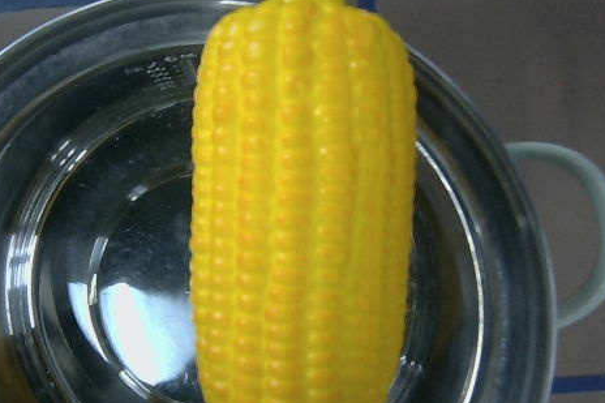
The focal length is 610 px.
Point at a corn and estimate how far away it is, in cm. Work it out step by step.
Location: (303, 133)
Endpoints: (191, 256), (407, 261)
Size in the image = sqrt((407 - 191)^2 + (261 - 256)^2) = 216 px
Physical size ≈ 4.8 cm
Distance = focal length * physical size / size in the image = 610 * 4.8 / 216 = 13.6 cm
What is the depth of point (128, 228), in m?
0.301
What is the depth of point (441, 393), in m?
0.236
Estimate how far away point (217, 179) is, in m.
0.132
